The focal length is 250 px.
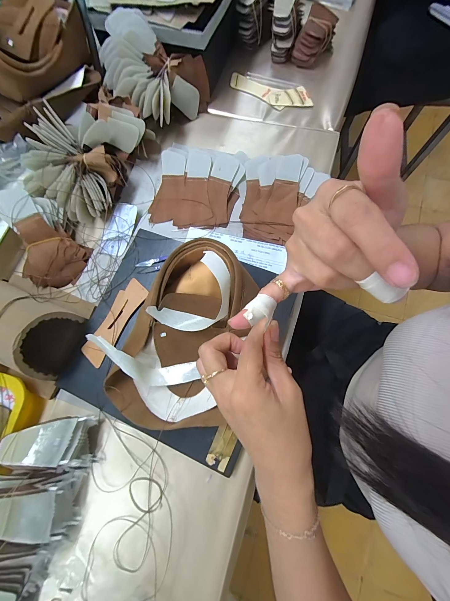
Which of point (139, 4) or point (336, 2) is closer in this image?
point (139, 4)

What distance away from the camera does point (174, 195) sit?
47.6 cm

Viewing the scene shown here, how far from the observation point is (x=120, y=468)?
1.234ft

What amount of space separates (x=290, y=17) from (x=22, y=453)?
0.870m

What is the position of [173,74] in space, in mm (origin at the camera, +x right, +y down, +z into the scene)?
(-99, -431, 470)

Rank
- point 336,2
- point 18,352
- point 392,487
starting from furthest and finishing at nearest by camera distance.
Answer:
point 336,2
point 18,352
point 392,487

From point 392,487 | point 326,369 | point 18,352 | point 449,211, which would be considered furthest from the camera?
point 449,211

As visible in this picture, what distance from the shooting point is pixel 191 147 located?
0.502 metres

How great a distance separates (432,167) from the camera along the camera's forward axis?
1.266 meters

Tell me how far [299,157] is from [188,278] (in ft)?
1.027

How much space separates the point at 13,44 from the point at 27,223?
31.7 centimetres

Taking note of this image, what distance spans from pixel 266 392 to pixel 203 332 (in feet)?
0.597

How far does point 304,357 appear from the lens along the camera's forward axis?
0.496 m

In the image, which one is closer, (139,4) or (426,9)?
(139,4)

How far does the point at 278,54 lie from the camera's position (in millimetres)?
541

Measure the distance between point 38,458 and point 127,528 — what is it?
0.530 ft

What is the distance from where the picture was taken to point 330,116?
0.513 m

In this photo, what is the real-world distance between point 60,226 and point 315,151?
0.504 metres

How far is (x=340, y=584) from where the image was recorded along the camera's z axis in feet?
0.700

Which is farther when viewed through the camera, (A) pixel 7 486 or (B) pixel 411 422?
(A) pixel 7 486

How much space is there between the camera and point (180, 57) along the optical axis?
0.463m

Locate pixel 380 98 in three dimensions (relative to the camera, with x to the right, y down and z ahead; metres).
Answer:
(0.480, -0.623, 0.759)

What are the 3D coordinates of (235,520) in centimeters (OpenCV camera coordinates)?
(1.6, 32.9, 36.8)
